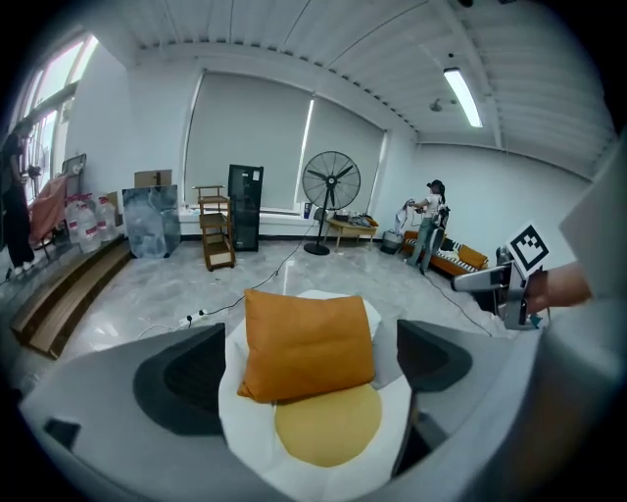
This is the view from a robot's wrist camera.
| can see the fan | yes |
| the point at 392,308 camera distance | 125 cm |
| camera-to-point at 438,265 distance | 221 cm |
